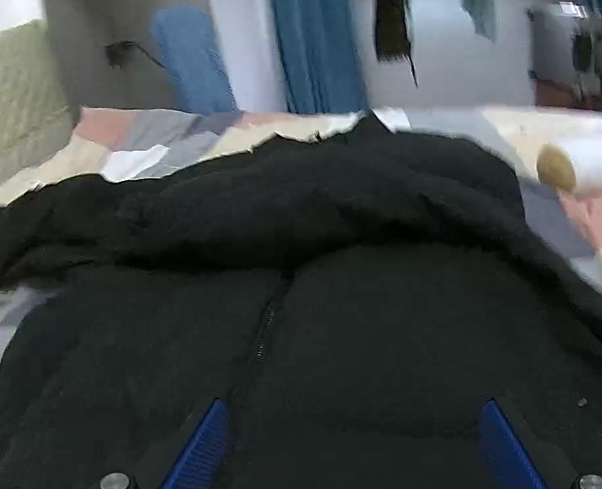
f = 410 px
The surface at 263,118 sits 953 millimeters from the camera.
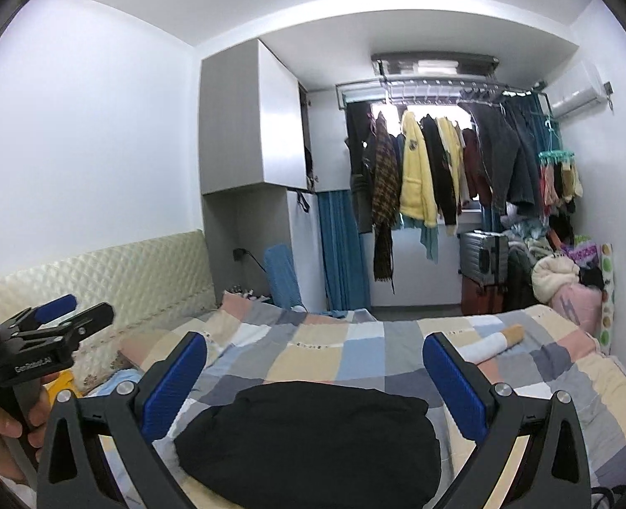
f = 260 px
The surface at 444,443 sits 413 millimeters from the camera.
